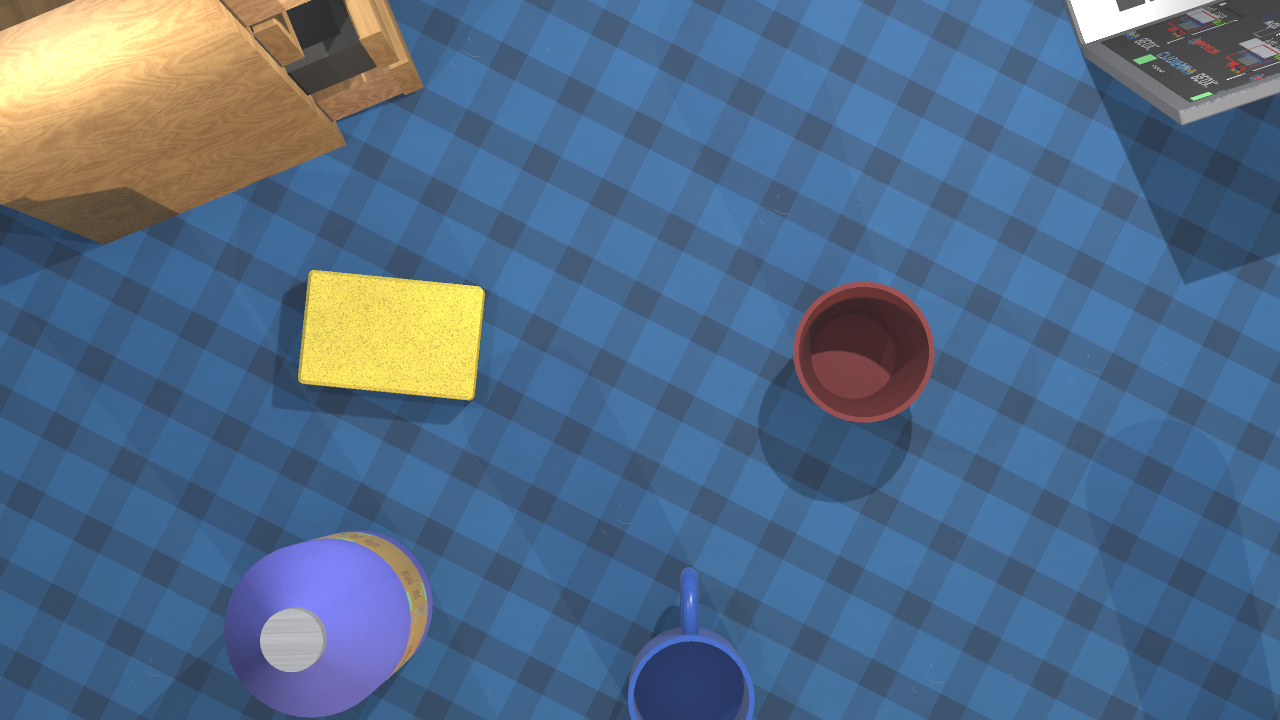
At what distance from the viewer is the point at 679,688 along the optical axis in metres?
1.617

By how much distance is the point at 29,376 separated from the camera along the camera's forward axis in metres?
1.628

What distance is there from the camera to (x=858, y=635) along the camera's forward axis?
1.622 m

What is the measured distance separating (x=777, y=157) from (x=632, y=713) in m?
0.342

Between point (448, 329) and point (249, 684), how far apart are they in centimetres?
29.4

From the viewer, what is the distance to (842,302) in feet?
5.197

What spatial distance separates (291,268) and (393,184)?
3.08 inches

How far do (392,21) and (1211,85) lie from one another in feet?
1.469

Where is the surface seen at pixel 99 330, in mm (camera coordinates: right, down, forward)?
(-320, -17, 1628)

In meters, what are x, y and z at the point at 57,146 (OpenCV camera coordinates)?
(-0.271, -0.099, 1.280)

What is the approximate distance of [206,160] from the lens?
1485 millimetres

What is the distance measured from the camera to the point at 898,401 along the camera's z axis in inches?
61.49

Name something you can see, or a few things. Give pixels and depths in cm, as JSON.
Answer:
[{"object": "cup", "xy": [863, 352], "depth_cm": 162.4}, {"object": "sponge", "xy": [391, 335], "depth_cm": 159.8}]

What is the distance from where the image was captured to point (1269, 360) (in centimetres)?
162.8

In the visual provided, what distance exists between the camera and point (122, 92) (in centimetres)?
122.0
